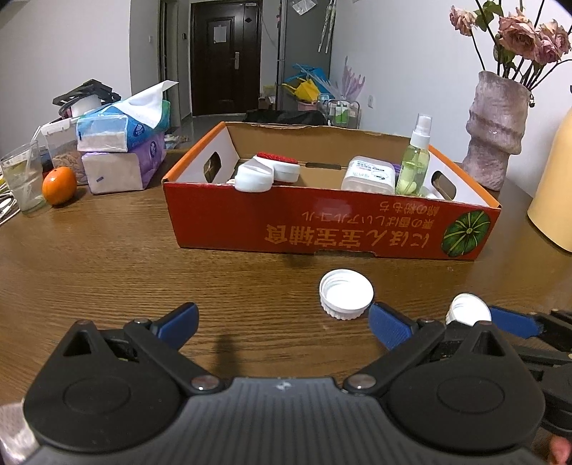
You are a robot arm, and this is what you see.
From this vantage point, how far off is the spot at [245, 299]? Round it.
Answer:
about 8 inches
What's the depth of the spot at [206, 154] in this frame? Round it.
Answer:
about 12 inches
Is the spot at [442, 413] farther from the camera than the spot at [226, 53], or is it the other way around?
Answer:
the spot at [226, 53]
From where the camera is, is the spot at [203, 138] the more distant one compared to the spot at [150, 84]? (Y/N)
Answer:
N
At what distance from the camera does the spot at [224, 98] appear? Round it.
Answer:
about 157 inches
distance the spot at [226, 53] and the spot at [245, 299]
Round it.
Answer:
about 181 inches
